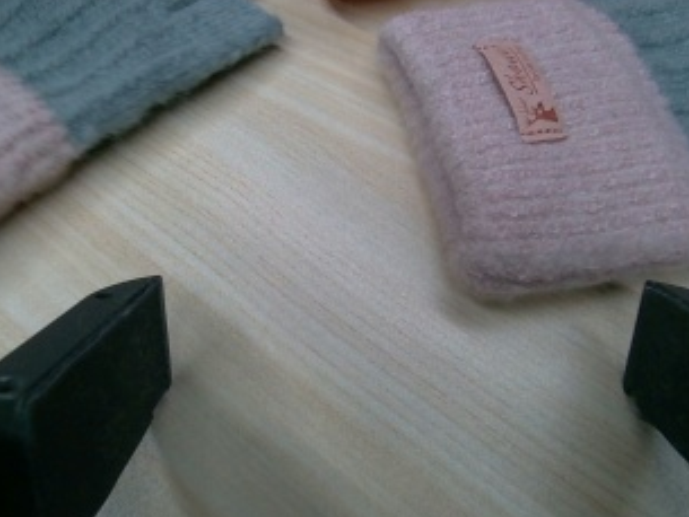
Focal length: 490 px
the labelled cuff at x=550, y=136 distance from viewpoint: 9.9 centimeters
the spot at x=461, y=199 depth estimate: 9.7 centimeters
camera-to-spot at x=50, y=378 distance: 5.8 centimeters
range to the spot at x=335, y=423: 9.6 centimeters
